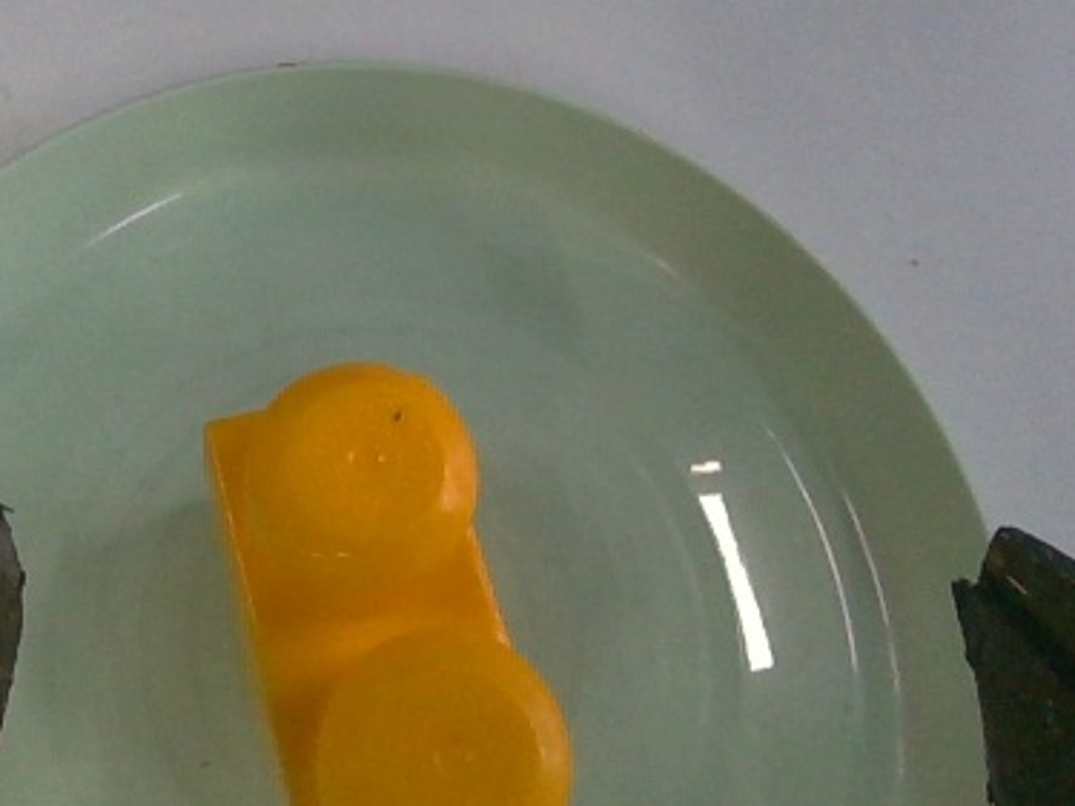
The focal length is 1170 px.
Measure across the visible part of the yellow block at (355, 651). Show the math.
Physical size ≈ 2.8 cm
Edges: (262, 677), (497, 614)
Size in the image = √((497 - 262)² + (677 - 614)²) = 243 px
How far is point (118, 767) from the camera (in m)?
0.165
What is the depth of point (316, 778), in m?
0.120
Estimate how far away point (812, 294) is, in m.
0.195
